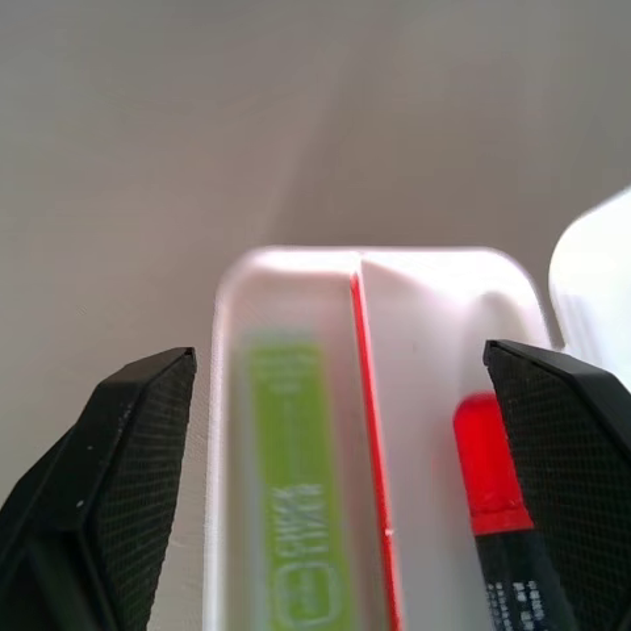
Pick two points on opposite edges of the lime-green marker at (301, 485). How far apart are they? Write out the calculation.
Actual size ≈ 2.0 cm
Edge pixels: (262, 489), (334, 483)
Apparent size = √((334 - 262)² + (489 - 483)²) = 72 px
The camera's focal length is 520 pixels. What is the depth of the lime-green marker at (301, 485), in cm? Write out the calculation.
Depth = focal length · actual size / apparent size = 520 · 2.0 / 72 = 14.4 cm
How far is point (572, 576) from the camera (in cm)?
7.3
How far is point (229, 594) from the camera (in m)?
0.131
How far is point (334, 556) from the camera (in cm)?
13.6
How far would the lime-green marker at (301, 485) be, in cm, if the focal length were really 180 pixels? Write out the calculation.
Depth = focal length · actual size / apparent size = 180 · 2.0 / 72 = 5.0 cm
